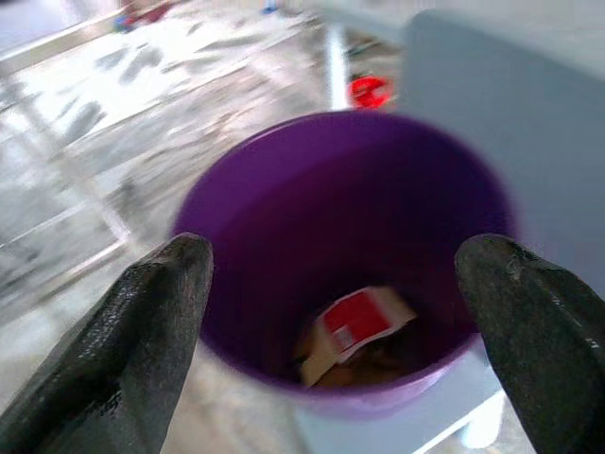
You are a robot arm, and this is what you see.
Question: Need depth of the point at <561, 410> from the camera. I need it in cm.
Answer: 6.6cm

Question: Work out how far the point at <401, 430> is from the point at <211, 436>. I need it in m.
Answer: 0.497m

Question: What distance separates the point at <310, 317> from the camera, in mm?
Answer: 573mm

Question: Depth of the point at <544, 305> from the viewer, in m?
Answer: 0.068m

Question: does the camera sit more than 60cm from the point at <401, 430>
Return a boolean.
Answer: false

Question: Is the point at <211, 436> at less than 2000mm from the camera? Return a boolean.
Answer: true

